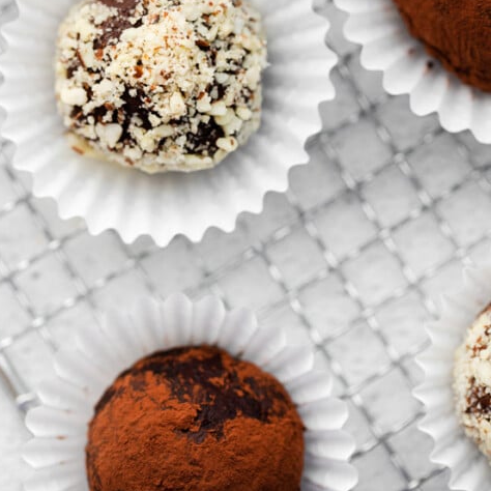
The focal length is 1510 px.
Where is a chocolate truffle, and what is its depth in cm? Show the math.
Pixel: (160, 71)
Edges: (56, 92), (265, 49)
Apparent size = √((265 - 56)² + (92 - 49)²) = 213 px
True size ≈ 2.8 cm
Depth = focal length · true size / apparent size = 1510 · 2.8 / 213 = 19.8 cm
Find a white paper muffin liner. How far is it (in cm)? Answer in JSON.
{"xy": [167, 190], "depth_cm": 21.2}
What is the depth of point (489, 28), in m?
0.197
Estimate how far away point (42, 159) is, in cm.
20.9
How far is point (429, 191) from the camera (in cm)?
21.7
